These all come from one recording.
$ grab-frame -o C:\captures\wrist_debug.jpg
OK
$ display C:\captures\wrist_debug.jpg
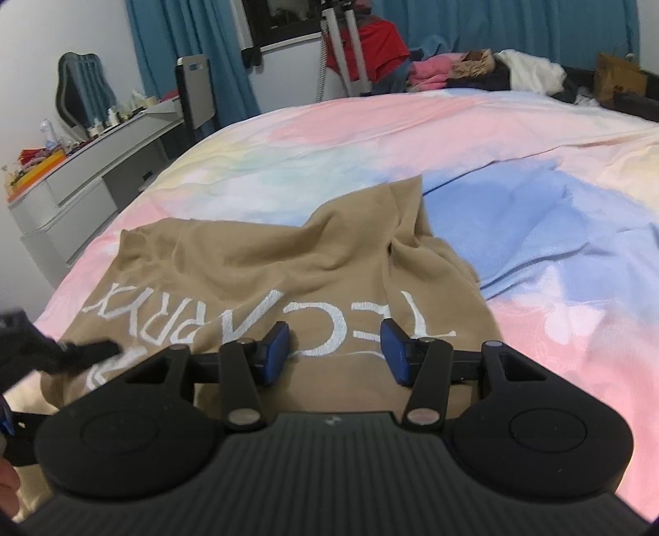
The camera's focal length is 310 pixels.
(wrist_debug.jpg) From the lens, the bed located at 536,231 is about 0.207 metres away.
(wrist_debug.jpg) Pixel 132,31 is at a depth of 1.217 metres.
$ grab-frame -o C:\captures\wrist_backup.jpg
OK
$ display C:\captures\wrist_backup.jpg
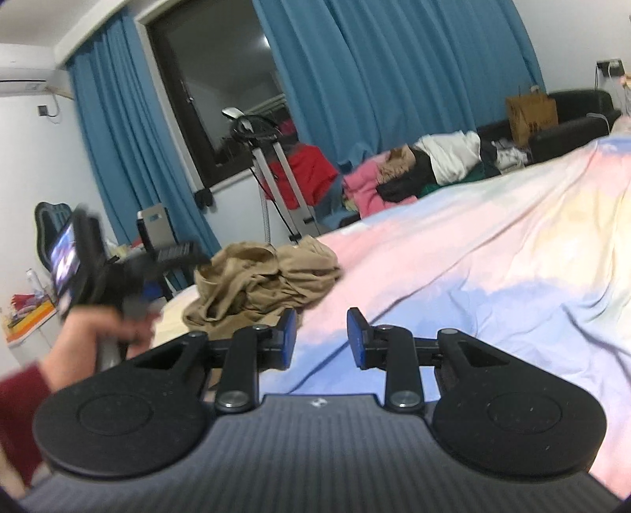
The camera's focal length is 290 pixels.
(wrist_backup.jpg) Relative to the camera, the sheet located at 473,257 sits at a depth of 0.380 metres.
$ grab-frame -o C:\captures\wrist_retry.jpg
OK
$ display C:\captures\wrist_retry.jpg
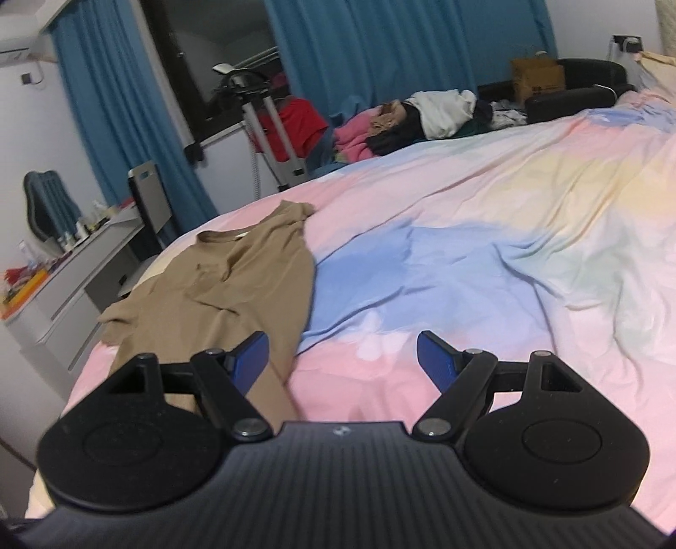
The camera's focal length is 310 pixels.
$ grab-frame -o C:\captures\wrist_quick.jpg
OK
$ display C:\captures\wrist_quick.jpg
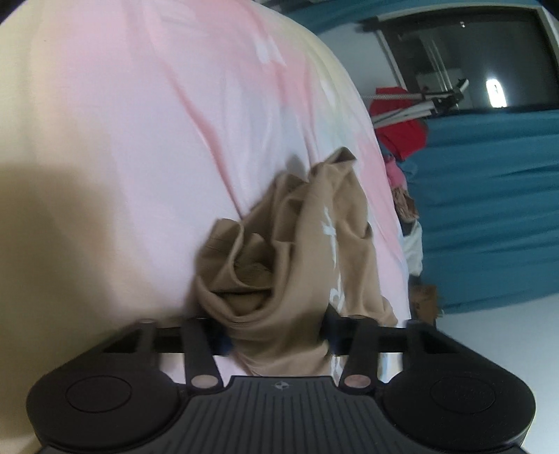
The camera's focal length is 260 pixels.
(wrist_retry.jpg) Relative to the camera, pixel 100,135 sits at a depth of 1.474 metres.
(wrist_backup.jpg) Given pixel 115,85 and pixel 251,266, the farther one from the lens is pixel 115,85.
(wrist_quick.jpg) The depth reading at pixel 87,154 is 0.095 metres.
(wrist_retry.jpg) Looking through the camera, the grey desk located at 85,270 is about 1.086 metres away.
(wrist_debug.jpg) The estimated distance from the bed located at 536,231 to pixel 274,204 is 0.256 metres.
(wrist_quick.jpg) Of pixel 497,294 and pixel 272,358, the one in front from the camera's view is pixel 272,358.
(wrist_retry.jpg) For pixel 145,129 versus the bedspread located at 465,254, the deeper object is pixel 145,129.
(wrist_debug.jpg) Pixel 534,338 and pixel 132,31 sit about 2.310 metres from each other.
